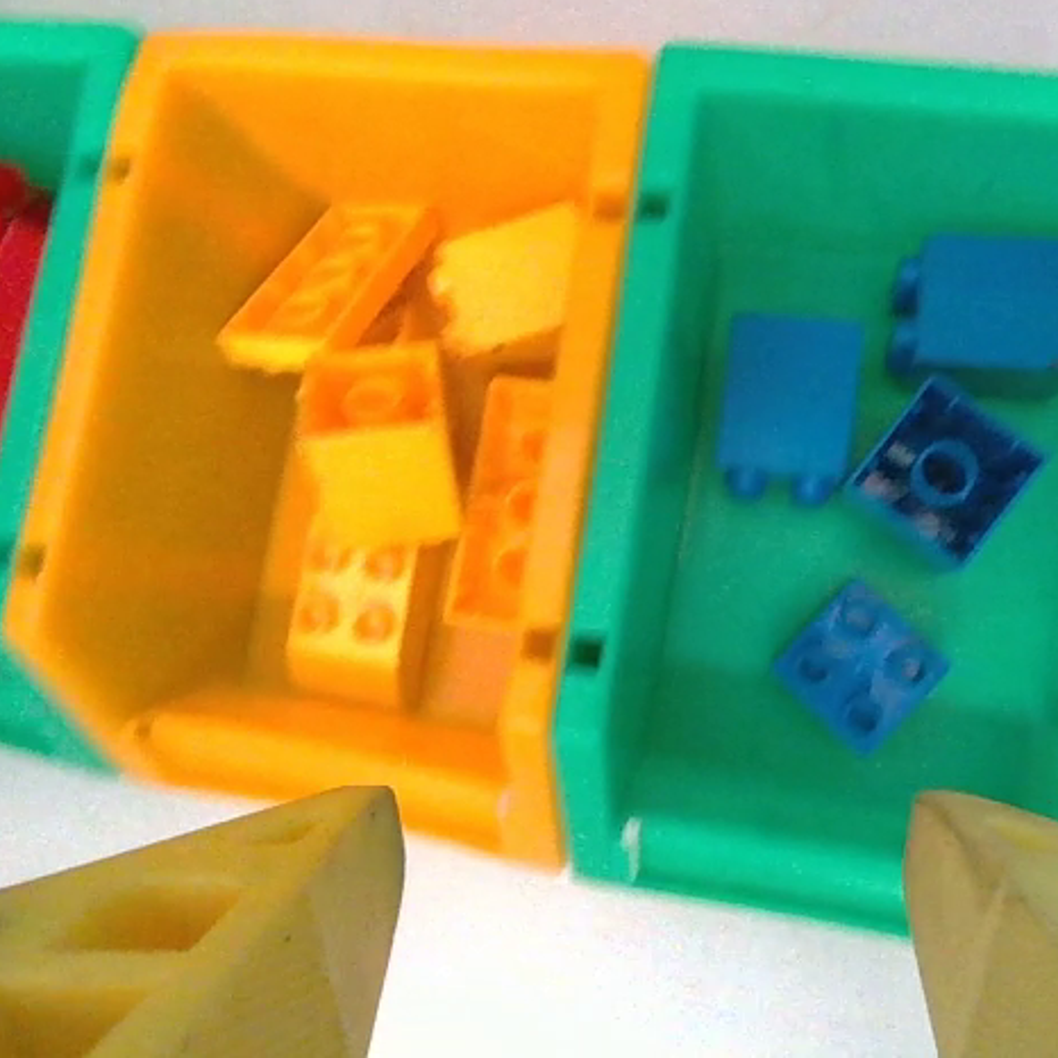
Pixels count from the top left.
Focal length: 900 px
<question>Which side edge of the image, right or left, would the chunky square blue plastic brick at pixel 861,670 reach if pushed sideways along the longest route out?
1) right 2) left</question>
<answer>2) left</answer>
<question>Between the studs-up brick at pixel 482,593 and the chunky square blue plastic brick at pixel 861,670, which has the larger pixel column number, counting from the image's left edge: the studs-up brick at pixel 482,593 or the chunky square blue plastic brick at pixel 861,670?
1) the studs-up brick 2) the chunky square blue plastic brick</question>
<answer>2) the chunky square blue plastic brick</answer>
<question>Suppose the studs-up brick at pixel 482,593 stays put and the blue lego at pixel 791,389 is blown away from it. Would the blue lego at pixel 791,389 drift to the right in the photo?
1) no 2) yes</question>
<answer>2) yes</answer>
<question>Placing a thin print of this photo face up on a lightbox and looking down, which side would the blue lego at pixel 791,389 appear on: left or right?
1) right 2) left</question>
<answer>1) right</answer>
